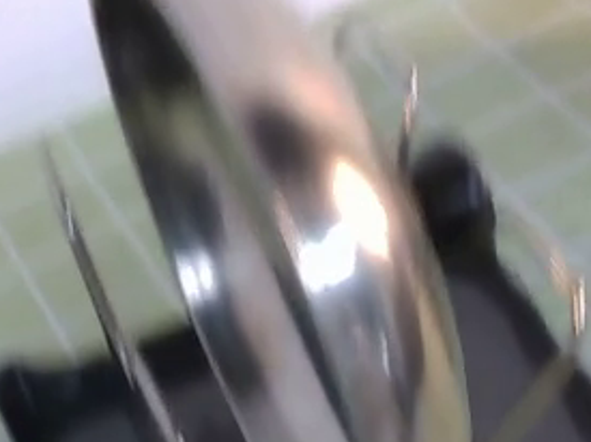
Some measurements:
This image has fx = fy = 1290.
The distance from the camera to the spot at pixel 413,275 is 29cm.
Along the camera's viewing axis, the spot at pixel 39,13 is 60cm out.
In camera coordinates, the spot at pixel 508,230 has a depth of 57cm.
